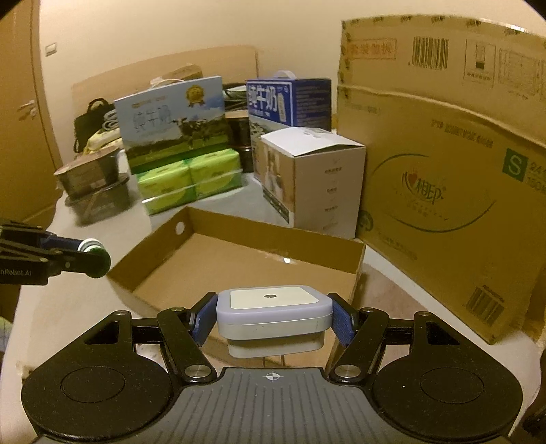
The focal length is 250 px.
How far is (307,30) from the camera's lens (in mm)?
1132

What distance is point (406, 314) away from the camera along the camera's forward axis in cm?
32.1

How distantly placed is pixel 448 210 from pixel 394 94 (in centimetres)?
17.2

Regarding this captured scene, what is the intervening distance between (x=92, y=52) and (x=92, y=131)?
1.875 feet

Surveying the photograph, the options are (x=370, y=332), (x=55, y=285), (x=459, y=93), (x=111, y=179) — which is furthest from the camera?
(x=111, y=179)

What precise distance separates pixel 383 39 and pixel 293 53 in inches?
54.44

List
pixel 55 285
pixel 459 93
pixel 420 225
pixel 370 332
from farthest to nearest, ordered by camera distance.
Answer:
pixel 55 285, pixel 420 225, pixel 459 93, pixel 370 332

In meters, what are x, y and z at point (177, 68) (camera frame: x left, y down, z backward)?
(0.619, -1.094, -1.323)

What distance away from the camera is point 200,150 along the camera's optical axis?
2.032 ft

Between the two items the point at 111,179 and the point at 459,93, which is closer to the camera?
the point at 459,93

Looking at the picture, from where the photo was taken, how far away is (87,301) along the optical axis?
0.361 meters

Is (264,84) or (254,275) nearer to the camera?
(254,275)

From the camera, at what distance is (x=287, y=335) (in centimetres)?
11.0

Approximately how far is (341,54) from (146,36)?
1.577 m

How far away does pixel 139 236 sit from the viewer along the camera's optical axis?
1.691 ft

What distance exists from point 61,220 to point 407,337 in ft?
2.990

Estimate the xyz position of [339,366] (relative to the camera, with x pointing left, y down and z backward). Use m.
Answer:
(-0.017, 0.034, -0.059)

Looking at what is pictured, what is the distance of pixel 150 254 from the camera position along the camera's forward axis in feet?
1.335

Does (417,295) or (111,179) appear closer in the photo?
(417,295)

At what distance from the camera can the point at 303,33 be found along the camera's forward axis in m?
1.164

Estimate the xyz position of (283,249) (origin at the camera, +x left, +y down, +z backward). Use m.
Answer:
(-0.018, 0.021, -0.424)

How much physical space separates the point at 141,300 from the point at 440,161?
0.412 m

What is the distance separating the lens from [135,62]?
3.841ft
